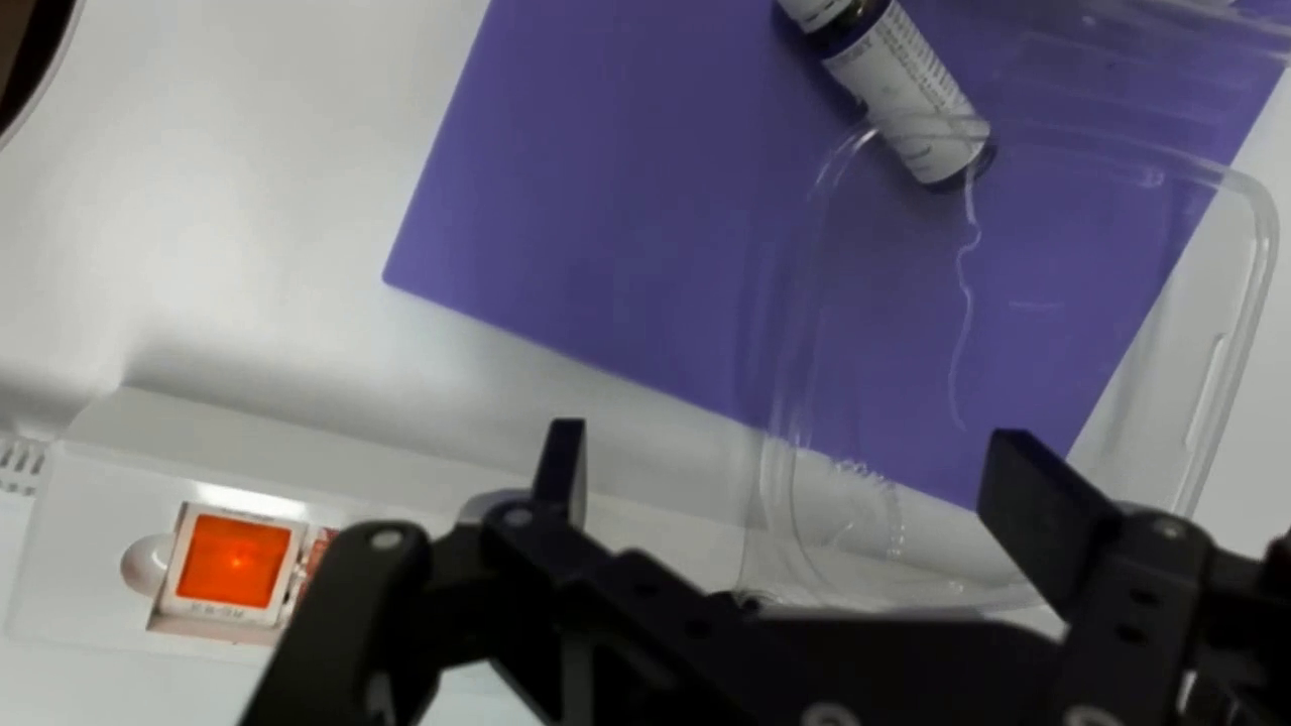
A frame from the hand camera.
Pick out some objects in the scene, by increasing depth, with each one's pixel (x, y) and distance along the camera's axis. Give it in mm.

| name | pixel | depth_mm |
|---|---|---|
| white power strip | [118, 486] | 158 |
| white power strip | [22, 460] | 168 |
| small glass bottle | [872, 48] | 195 |
| purple sheet | [621, 188] | 211 |
| clear plastic container | [1100, 296] | 277 |

